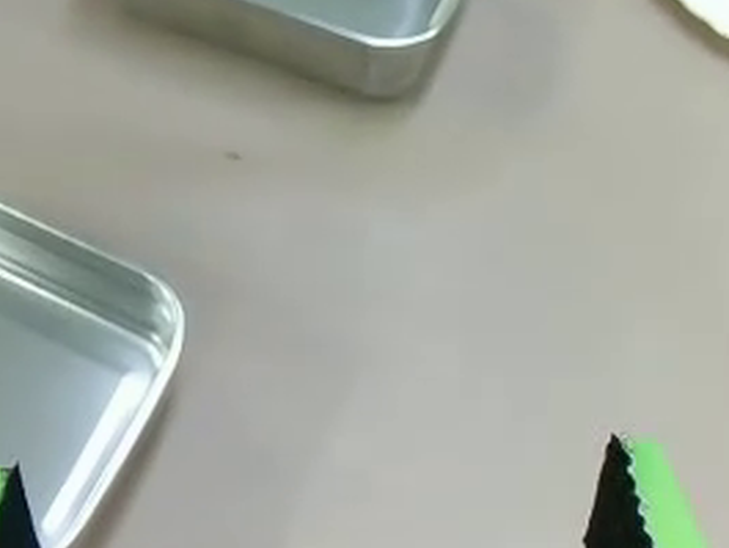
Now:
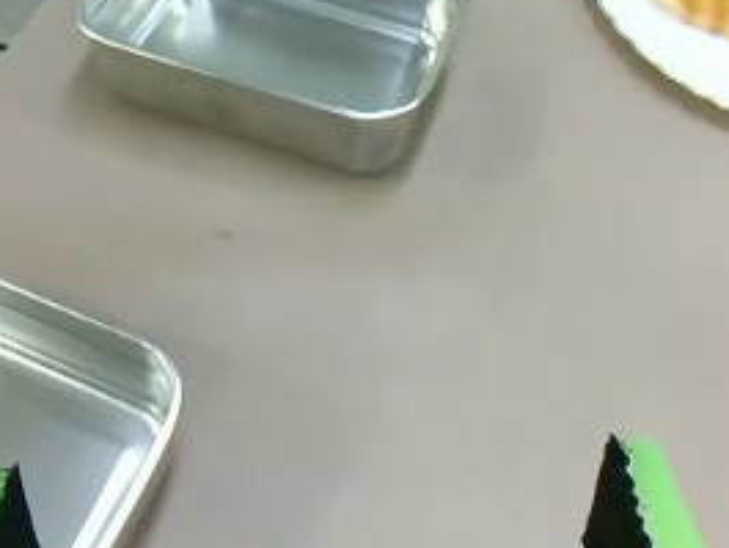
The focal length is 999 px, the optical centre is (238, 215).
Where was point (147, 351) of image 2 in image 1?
[150, 282]
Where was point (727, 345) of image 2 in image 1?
out of view
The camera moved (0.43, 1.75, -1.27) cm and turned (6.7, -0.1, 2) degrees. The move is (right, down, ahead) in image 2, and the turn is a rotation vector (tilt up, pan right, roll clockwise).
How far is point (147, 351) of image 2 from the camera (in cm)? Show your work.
In image 1: (150, 282)
Lens distortion: small
Corrected for the turn = (150, 282) rotated by (-6.7, 0.1, -2) degrees = (155, 404)
Disparity in y = 404 - 351 = 53 px
Pixels from centre = 404 - 215 = 189 px
Depth = (focal length · move down - pixels from centre · move ahead) / disparity = (999 · 1.75 - 189 · (-1.27)) / 53 = (1748.25 - (-240.03)) / 53 = 1988.28 / 53 = 37.5 cm
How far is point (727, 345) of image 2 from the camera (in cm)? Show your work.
In image 1: out of view, so can't triangulate
Estimated depth ≈ 43.2 cm
